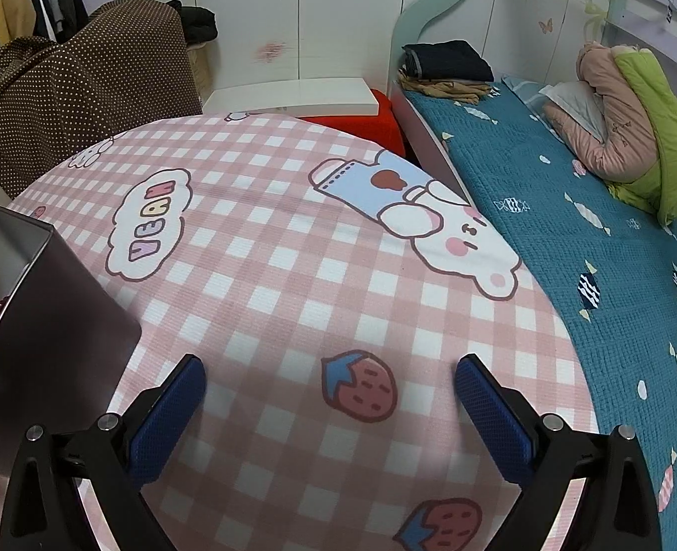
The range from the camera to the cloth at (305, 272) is 142 mm.
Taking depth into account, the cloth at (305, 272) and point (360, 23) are 1248 mm apart.
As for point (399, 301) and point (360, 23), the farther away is point (360, 23).
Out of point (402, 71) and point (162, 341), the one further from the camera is point (402, 71).
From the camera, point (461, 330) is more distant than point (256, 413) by 21 mm.
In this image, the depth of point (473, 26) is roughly 885 mm.
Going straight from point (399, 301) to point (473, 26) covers 1410 mm.
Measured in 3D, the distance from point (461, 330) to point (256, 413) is 91 mm.
